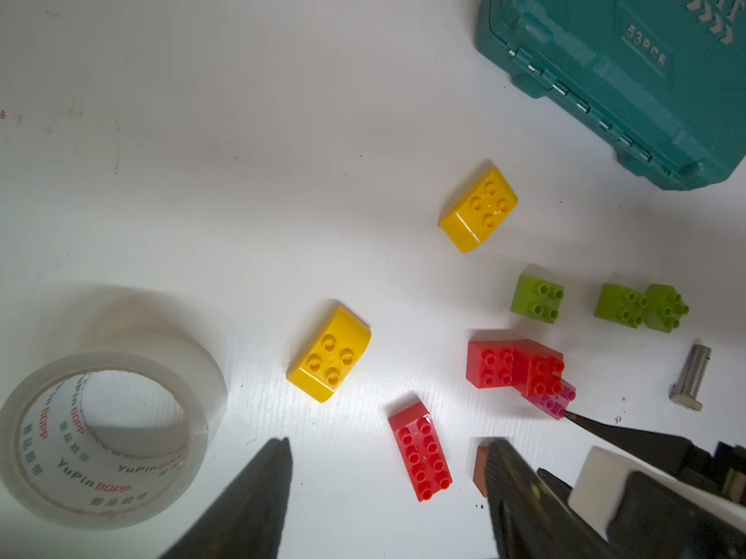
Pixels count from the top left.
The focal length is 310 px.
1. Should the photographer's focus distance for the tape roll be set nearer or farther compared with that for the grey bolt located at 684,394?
Nearer.
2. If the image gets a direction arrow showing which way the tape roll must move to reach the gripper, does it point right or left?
Right.
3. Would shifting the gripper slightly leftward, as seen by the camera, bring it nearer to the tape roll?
Yes.
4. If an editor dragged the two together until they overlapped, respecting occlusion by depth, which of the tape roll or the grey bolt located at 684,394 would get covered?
The grey bolt.
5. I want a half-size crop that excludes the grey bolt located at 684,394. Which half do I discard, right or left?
Right.
